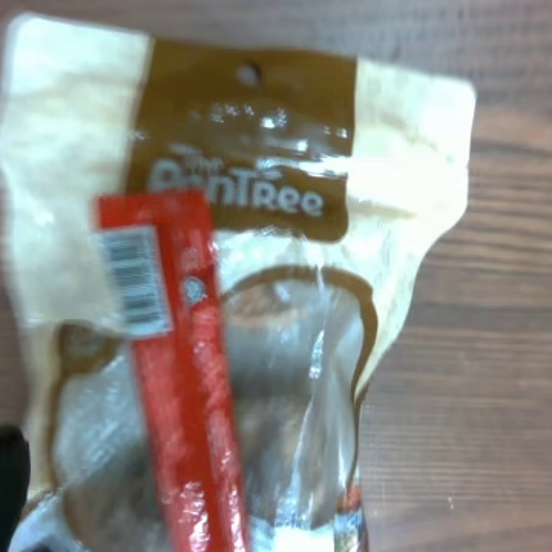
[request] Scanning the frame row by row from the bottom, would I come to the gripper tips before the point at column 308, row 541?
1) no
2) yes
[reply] 1
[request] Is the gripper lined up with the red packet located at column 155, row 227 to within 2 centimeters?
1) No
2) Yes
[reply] 1
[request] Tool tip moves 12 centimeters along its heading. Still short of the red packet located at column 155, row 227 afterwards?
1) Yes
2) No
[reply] 2
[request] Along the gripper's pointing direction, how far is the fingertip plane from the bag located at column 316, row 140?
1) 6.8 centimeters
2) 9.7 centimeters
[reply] 2
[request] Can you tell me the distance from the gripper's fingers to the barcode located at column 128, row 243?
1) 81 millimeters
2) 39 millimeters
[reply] 1
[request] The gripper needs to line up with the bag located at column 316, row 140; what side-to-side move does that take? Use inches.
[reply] Right by 0.4 inches.
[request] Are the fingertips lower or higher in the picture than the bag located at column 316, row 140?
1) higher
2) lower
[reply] 2
